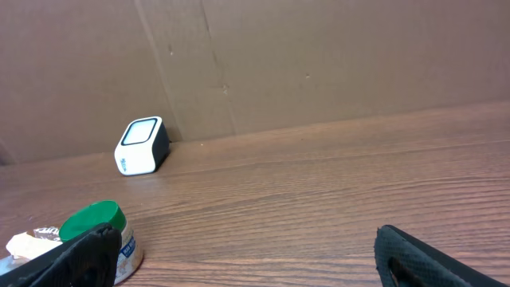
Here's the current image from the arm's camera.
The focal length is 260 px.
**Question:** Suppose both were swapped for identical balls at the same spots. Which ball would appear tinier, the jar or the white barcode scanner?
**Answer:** the white barcode scanner

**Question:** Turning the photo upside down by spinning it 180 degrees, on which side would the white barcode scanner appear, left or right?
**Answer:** right

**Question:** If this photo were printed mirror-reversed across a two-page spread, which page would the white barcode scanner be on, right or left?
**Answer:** right

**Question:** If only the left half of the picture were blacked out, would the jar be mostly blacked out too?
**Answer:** yes

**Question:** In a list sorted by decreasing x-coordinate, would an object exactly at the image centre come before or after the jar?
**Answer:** before

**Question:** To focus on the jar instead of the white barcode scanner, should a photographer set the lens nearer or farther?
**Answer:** nearer

